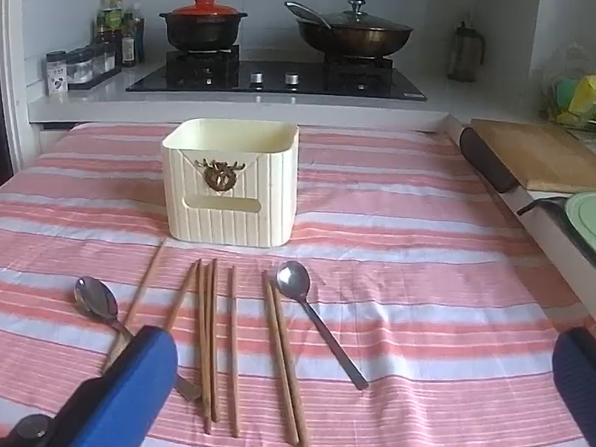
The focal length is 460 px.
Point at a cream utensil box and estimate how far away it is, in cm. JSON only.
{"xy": [228, 171], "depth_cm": 49.8}
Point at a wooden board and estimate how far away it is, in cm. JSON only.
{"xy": [542, 154], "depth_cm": 73.7}
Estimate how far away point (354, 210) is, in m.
0.645
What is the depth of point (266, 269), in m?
0.503
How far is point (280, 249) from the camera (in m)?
0.544
